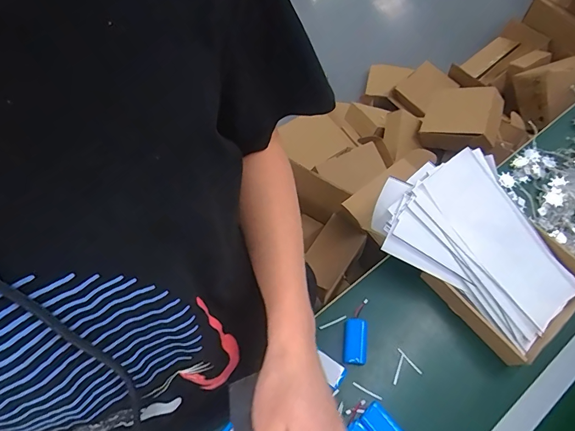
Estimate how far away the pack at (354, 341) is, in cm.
65.1
